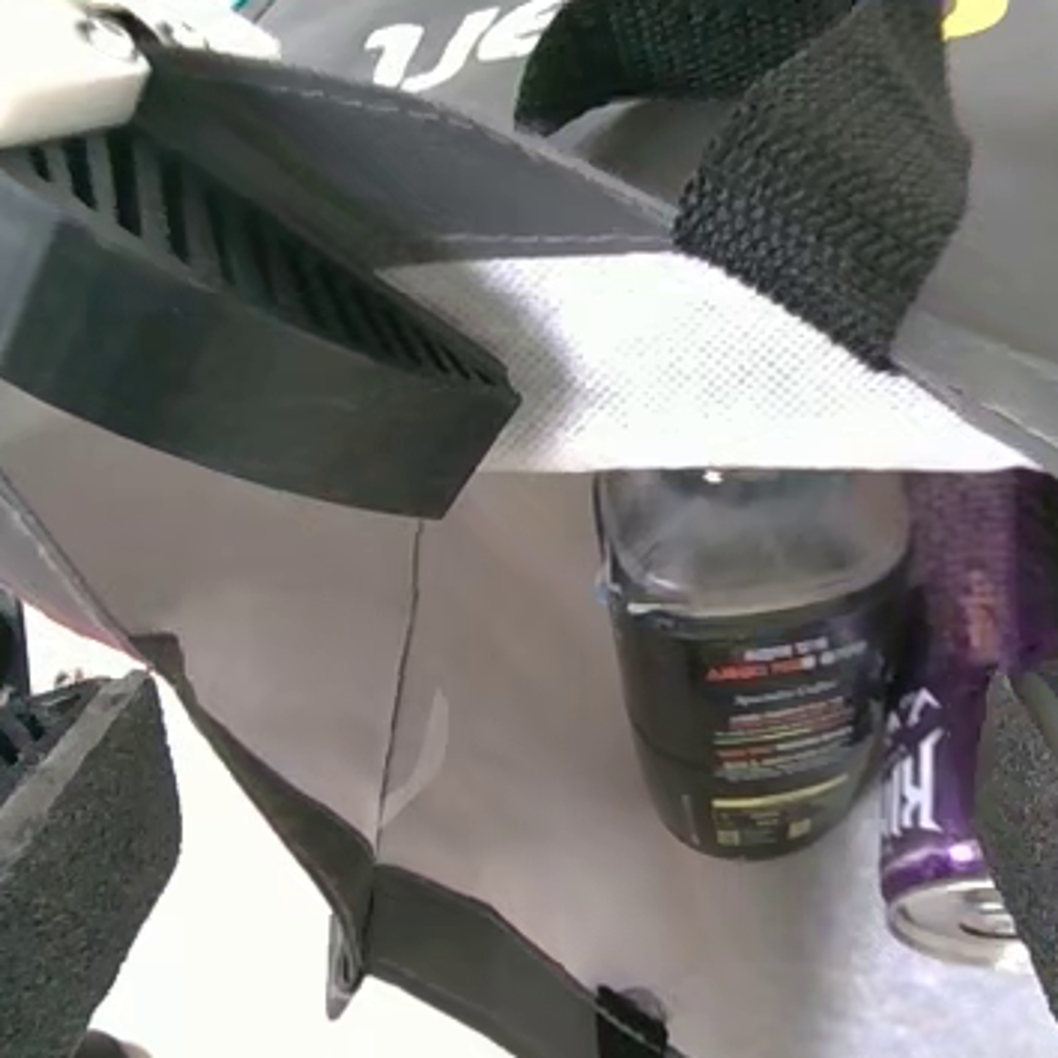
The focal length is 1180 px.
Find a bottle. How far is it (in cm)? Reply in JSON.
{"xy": [757, 584], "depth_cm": 24.0}
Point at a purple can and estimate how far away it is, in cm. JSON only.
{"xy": [996, 590], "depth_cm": 28.1}
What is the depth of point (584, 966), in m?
0.290
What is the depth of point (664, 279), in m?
0.156
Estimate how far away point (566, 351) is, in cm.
16.5
